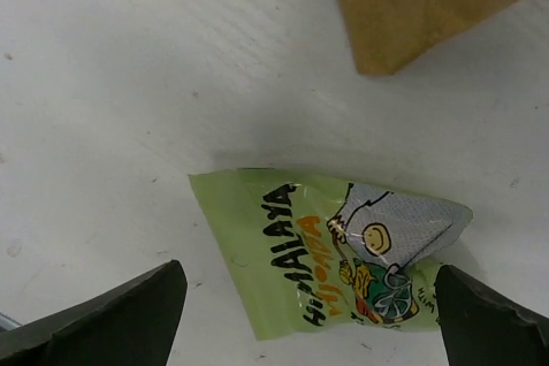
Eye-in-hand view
How far in front of the end effector tip, along its axis, is the packet at (321,251), in centimeters? Answer: 1.7
If I wanted my jaws lined up with the packet at (321,251), how far would I slide sideways, in centimeters? Use signs: + is left. Answer: -0.4
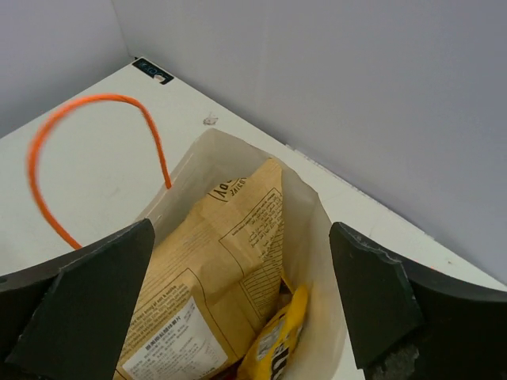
How far in front of the end effector tip, along its axis, is the packet at (208,296), in centimeters? Answer: 0.6
If I wanted my jaws lined up with the packet at (208,296), how far would I slide sideways, in centimeters? Count left as positive. Answer: 2.8
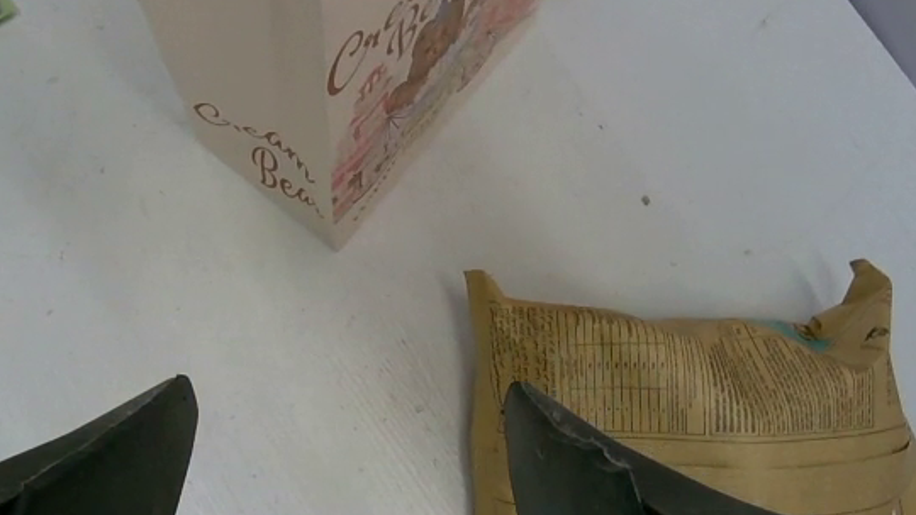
How far in front of the end effector tip, along its axis, is the packet at (777,414), in centimeters? Answer: 8.1
If I wanted my jaws lined up with the cream paper bag at (321,33), how far would I slide sideways, in centimeters? Positive means left. Answer: 1.1
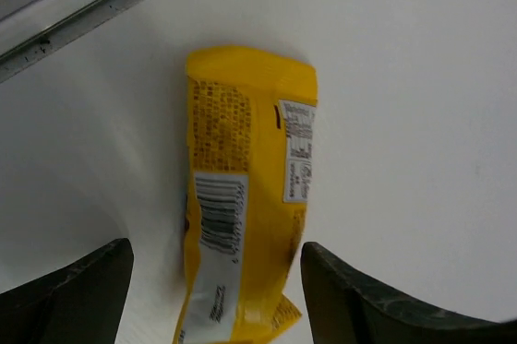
How far in front of the end effector tip, along its axis, is the yellow packet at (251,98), in centimeters? Answer: 3.0
If I wanted my jaws lined up with the yellow packet, how far would I slide sideways, in centimeters? Use signs: + is left. Answer: -1.4
